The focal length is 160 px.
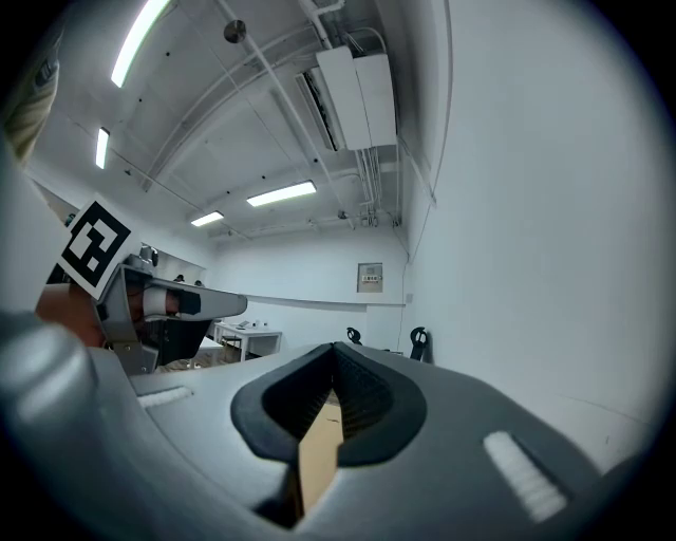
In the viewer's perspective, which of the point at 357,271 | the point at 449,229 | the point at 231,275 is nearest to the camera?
the point at 449,229

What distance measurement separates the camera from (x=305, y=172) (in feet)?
7.117

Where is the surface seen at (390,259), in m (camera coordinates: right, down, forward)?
(0.912, -0.133, 2.604)

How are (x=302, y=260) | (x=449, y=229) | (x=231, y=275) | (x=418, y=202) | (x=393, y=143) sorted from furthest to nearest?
(x=231, y=275) > (x=302, y=260) > (x=418, y=202) > (x=393, y=143) > (x=449, y=229)

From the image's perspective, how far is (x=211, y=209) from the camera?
2.850 meters

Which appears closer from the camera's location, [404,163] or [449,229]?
[449,229]

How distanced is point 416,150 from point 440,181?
2.572 ft

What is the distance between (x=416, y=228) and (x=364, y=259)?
3.788 feet

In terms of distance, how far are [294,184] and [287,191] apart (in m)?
0.153

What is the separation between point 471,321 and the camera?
0.556 metres

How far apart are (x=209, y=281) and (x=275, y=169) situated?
152.36 inches

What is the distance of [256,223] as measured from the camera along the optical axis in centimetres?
341.8

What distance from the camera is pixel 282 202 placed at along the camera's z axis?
2.779 meters

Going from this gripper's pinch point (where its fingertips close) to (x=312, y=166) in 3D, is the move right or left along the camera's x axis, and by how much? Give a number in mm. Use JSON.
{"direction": "left", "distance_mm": 344}

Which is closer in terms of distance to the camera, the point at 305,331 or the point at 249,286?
the point at 305,331

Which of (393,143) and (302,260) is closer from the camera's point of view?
(393,143)

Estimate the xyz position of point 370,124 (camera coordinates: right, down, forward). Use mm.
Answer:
(304, -1268, 1122)

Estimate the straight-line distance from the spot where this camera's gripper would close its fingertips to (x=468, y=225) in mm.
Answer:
809

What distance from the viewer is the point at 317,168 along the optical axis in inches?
83.81

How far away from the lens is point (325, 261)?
9.753 ft

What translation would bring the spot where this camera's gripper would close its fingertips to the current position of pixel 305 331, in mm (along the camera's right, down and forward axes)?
(-546, 1124, 2696)

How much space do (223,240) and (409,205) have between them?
4.754 m

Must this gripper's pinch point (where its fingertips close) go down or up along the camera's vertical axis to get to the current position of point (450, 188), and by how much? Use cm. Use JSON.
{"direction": "up", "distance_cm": 49.2}

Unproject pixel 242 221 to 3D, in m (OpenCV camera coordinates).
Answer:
(-2.199, -1.083, 3.389)

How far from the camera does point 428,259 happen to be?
4.366 feet

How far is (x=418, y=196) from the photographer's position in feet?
4.778

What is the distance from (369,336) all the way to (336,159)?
2660 mm
